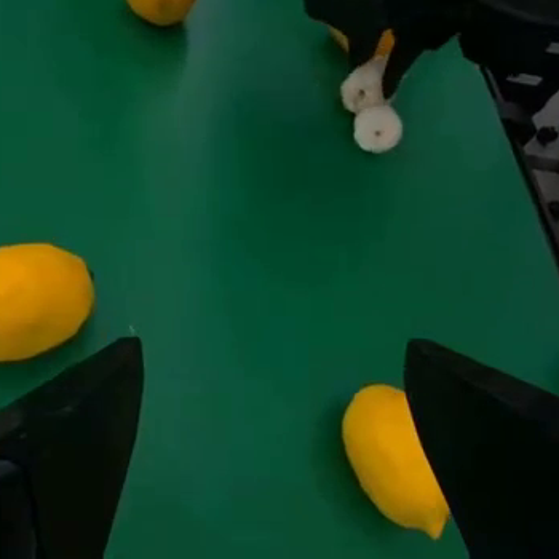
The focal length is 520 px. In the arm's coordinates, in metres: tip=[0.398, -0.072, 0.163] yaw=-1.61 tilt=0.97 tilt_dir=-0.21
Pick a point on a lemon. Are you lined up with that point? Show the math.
Lemon: at (395, 457)
Spot straight below the gripper: (171, 509)
Error right in the picture ≈ 0.091 m
Error up in the picture ≈ 0.018 m
Picture right, in the arm's axes = (cos(yaw), sin(yaw)) = (cos(-1.61), sin(-1.61)) = (-0.039, -0.999)
Picture up, in the arm's axes = (-sin(yaw), cos(yaw)) = (0.999, -0.039)
Move = error right × picture right + error up × picture up = 0.091 × (-0.039, -0.999) + 0.018 × (0.999, -0.039) = (0.014, -0.092) m
Goal = tip + move = (0.398, -0.072) + (0.014, -0.092) = (0.412, -0.164) m
Length of the move = √(0.014² + (-0.092)²) = 0.093 m
Lined up (within 0.02 m)? 0.093 ≥ 0.02, so no
